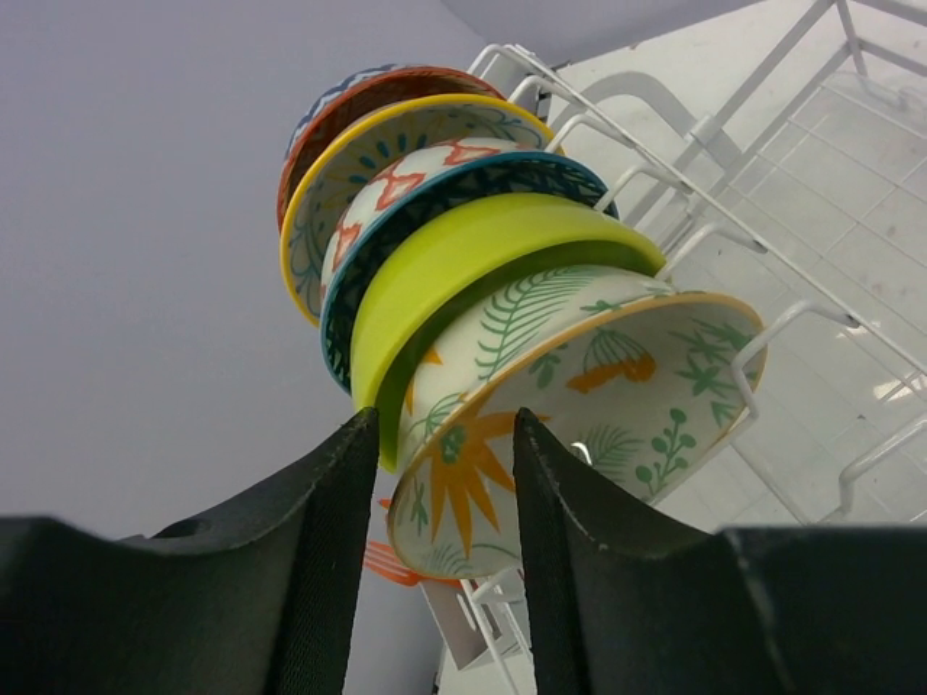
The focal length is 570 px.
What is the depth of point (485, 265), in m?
0.138
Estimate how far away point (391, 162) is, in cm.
19.6
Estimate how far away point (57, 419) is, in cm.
35.9
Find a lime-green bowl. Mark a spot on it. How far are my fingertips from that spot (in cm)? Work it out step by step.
Where the fingertips would meet: pixel (441, 445), depth: about 14.8 cm
Lime-green bowl: pixel (497, 239), depth: about 14.4 cm
Forward = object depth - fingertip depth = 14.4 - 14.8 = -0.4 cm
Right of the fingertips: about 1.4 cm
Down from the fingertips: about -5.3 cm
Total distance = sqrt(forward^2 + right^2 + down^2) = sqrt((-0.4)^2 + 1.4^2 + (-5.3)^2) = 5.5 cm
